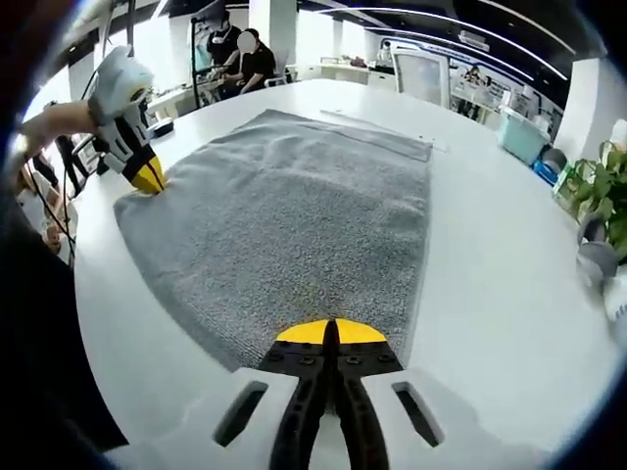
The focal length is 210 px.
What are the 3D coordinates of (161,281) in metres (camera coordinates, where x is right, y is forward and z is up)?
(-0.135, 0.126, -0.045)

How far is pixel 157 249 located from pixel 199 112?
23.06 inches

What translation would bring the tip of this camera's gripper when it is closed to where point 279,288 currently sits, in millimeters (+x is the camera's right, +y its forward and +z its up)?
(-42, 6, 14)

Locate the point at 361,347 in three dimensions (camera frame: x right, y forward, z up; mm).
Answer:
(15, 76, -51)

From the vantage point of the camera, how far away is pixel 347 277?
5.59 inches

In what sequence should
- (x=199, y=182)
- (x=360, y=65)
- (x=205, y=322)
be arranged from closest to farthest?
1. (x=205, y=322)
2. (x=199, y=182)
3. (x=360, y=65)

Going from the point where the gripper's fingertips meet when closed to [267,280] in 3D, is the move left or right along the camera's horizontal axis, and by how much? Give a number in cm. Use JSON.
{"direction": "left", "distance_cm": 5.1}

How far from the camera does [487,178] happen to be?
26.8cm

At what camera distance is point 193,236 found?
16.0cm

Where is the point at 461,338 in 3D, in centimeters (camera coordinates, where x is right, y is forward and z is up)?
(9.8, 10.8, -8.0)

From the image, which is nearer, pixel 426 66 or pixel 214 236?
pixel 214 236

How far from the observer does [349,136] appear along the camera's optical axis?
0.314m

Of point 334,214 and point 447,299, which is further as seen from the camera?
point 334,214

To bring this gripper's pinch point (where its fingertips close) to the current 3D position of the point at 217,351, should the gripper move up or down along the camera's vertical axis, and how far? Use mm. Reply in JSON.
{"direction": "down", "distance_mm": 23}

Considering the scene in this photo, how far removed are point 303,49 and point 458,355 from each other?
5231 mm

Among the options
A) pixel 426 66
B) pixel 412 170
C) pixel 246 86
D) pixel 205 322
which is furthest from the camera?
pixel 246 86

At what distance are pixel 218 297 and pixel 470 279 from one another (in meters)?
0.200

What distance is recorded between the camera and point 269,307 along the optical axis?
0.124m

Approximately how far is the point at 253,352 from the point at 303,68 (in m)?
3.493

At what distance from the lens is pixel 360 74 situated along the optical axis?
235.0 centimetres

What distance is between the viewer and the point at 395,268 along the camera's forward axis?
5.79 inches

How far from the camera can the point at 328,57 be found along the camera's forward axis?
3737mm

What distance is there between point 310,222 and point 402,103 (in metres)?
0.636

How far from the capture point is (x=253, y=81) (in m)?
1.578

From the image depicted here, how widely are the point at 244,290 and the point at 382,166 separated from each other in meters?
0.212

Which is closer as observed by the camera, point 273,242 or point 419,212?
point 273,242

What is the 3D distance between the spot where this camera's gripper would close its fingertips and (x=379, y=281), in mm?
34
